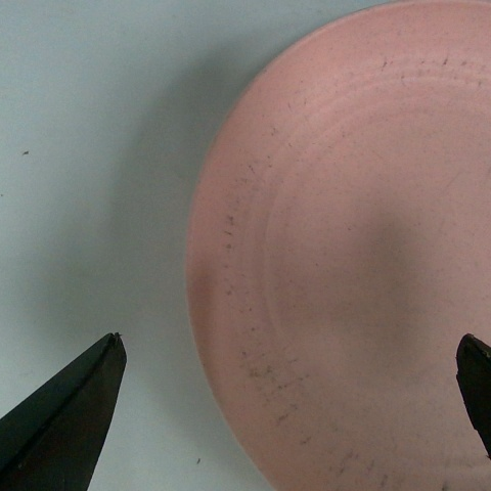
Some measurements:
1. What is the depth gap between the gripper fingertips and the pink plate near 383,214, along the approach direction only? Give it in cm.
8.9 centimetres
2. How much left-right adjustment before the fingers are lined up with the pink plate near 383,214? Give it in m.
0.053 metres to the right
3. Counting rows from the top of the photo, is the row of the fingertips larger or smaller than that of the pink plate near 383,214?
larger
